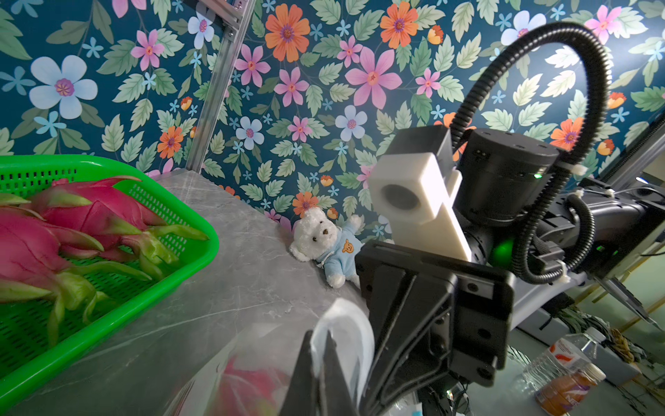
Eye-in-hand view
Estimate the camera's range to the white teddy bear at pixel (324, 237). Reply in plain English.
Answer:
The camera sees the white teddy bear at pixel (324, 237) at a depth of 602 millimetres.
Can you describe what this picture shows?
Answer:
A robot gripper reaches over a grey surface with a basket of dragon fruit and a small white teddy bear, in front of a dark blue floral backdrop.
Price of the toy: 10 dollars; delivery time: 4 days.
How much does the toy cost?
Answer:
10 dollars
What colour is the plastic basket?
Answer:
Bright green
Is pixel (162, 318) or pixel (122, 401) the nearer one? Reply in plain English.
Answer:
Depth-wise, of pixel (162, 318) and pixel (122, 401), the nearer is pixel (122, 401).
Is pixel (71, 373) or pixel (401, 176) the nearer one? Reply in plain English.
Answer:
In the depth comparison of pixel (71, 373) and pixel (401, 176), the closer one is pixel (401, 176).
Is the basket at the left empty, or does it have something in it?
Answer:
The basket has fruit in it.
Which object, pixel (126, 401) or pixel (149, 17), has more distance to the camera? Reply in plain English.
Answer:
Comparing pixel (126, 401) with pixel (149, 17), the object at greater depth is pixel (149, 17).
